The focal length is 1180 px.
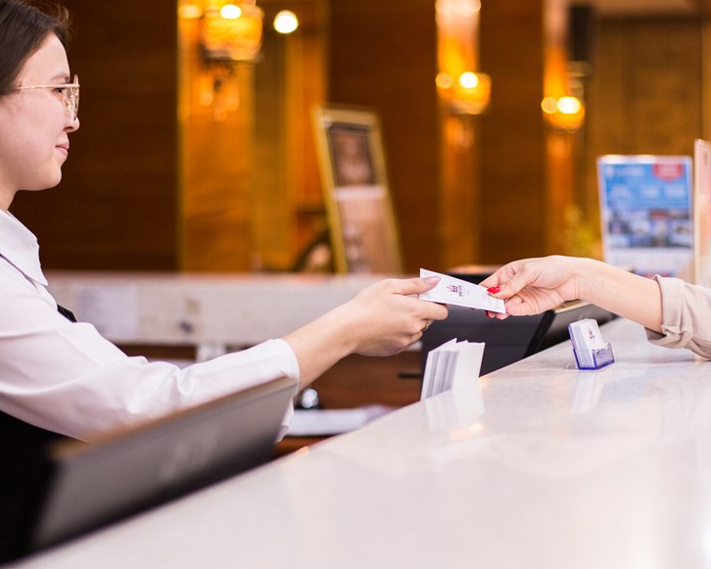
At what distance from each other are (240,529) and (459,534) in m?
0.17

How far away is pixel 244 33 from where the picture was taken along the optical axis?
21.7ft

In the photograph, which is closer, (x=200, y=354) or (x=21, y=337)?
(x=21, y=337)

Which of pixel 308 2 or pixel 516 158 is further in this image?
pixel 308 2

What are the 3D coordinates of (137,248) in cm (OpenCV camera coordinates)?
(-126, -21, 686)

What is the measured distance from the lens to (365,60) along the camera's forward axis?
9.00m

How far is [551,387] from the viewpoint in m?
1.65

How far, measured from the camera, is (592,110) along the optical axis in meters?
16.6

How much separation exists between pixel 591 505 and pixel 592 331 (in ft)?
3.01

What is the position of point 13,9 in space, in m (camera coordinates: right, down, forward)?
(-0.52, -0.42, 1.82)

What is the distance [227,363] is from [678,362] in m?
0.76

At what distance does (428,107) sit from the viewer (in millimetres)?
8843

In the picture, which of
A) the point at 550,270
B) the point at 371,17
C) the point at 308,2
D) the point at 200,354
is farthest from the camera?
the point at 308,2

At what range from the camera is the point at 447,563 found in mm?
821

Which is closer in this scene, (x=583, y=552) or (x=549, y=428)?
(x=583, y=552)

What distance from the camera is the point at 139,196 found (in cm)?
681

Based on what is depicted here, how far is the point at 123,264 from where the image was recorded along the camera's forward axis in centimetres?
695

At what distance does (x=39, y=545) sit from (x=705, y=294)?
130 cm

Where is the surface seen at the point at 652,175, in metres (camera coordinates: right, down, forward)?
(0.81, -0.30, 3.17)

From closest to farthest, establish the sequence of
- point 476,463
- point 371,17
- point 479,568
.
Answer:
point 479,568 < point 476,463 < point 371,17

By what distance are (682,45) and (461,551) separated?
16.0 m

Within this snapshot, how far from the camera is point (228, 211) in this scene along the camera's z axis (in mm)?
7080

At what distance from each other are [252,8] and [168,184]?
1104 mm
